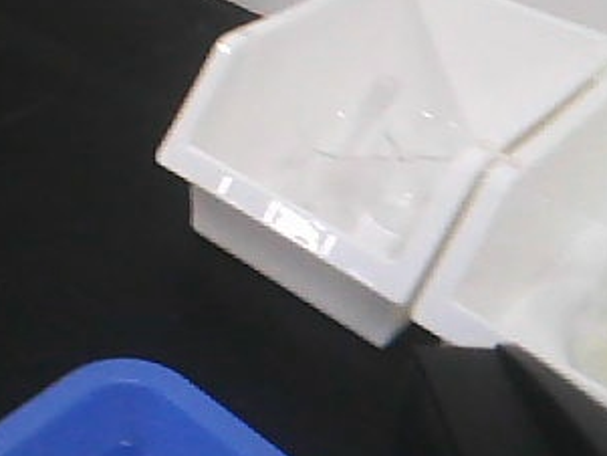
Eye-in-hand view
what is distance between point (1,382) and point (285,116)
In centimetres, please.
22.9 cm

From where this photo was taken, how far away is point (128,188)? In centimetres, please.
61.3 cm

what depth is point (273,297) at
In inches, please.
21.8 in

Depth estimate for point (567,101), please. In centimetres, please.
55.6 cm

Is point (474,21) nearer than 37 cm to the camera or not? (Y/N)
N

